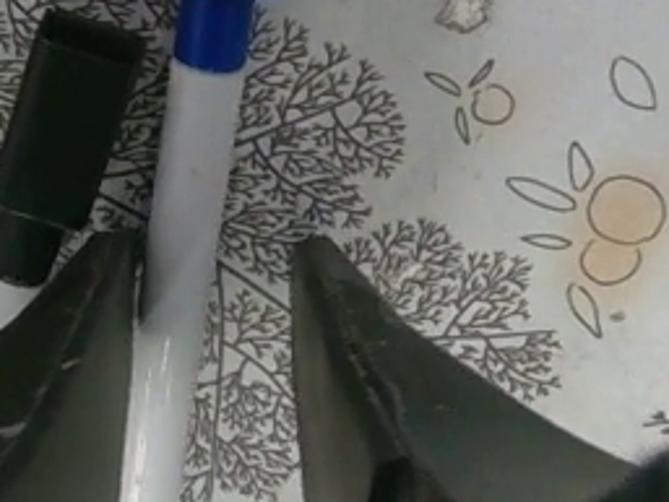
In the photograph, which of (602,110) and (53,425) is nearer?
(53,425)

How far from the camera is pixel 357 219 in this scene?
152mm

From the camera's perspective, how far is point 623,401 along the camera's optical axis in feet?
0.558

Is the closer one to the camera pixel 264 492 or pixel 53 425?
pixel 53 425

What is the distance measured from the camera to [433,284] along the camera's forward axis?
0.158m

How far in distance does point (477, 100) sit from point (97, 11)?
0.050 meters

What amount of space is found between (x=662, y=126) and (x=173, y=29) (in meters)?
0.065

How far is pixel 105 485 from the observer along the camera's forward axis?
0.116 meters

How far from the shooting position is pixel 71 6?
135 mm

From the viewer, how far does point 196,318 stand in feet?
0.491

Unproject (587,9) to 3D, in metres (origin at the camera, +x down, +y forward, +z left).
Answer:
(-0.030, 0.142, -0.031)

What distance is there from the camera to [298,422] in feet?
0.521

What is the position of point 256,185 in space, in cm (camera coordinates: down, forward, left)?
(-0.9, 14.9, 1.1)

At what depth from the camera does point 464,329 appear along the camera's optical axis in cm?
16.2

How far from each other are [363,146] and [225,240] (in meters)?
0.023

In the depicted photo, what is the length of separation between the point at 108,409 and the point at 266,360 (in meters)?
0.044

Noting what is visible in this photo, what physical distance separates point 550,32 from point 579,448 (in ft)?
0.232

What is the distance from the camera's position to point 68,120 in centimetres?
13.0

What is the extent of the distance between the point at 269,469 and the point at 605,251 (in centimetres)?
5.8

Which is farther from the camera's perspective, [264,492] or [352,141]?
[264,492]

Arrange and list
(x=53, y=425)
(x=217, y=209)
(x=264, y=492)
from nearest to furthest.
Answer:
(x=53, y=425), (x=217, y=209), (x=264, y=492)

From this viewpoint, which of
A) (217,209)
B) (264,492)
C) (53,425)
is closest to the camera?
(53,425)

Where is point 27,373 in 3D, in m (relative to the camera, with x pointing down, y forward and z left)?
(0.010, 0.095, 0.026)
